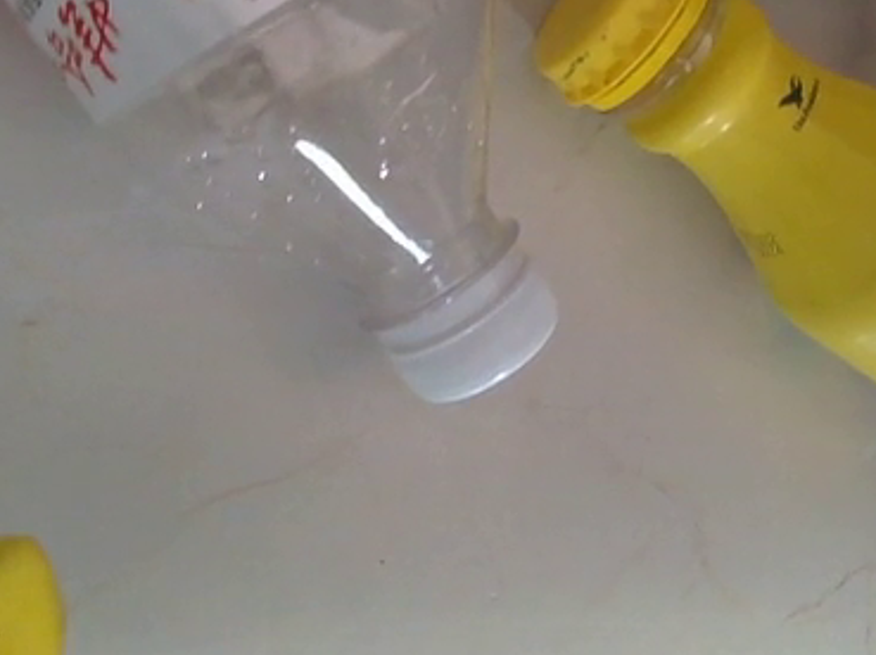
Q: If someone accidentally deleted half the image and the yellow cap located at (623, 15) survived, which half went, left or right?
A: left
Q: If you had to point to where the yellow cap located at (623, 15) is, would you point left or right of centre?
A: right
